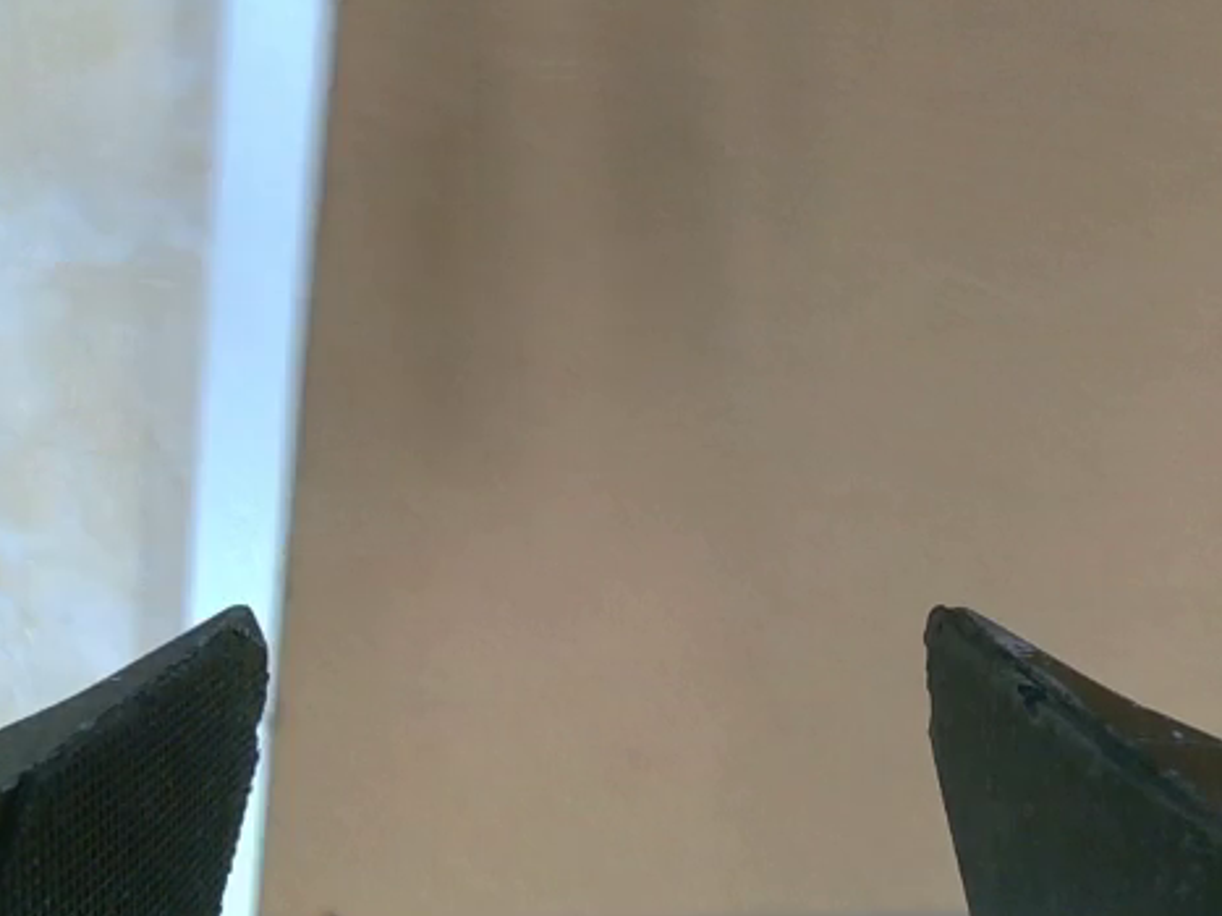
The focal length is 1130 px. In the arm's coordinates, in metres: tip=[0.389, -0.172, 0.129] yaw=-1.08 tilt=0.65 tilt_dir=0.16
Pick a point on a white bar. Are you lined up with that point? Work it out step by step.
White bar: at (273, 71)
Spot straight below the gripper: (473, 450)
Error right in the picture ≈ -0.039 m
Error up in the picture ≈ 0.081 m
Picture right, in the arm's axes = (cos(yaw), sin(yaw)) = (cos(-1.08), sin(-1.08)) = (0.471, -0.882)
Picture up, in the arm's axes = (-sin(yaw), cos(yaw)) = (0.882, 0.471)
Move = error right * picture right + error up * picture up = -0.039 * (0.471, -0.882) + 0.081 * (0.882, 0.471) = (0.053, 0.073) m
Target = tip + move = (0.389, -0.172) + (0.053, 0.073) = (0.442, -0.099) m
Length of the move = sqrt(0.053^2 + 0.073^2) = 0.090 m
Lined up (within 0.02 m)? 0.090 >= 0.02, so no
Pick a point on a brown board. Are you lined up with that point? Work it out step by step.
Brown board: at (1013, 242)
Spot straight below the gripper: (473, 450)
Error right in the picture ≈ 0.129 m
Error up in the picture ≈ 0.047 m
Picture right, in the arm's axes = (cos(yaw), sin(yaw)) = (cos(-1.08), sin(-1.08)) = (0.471, -0.882)
Picture up, in the arm's axes = (-sin(yaw), cos(yaw)) = (0.882, 0.471)
Move = error right * picture right + error up * picture up = 0.129 * (0.471, -0.882) + 0.047 * (0.882, 0.471) = (0.102, -0.092) m
Target = tip + move = (0.389, -0.172) + (0.102, -0.092) = (0.491, -0.264) m
Length of the move = sqrt(0.102^2 + (-0.092)^2) = 0.137 m
Lined up (within 0.02 m)? 0.137 >= 0.02, so no
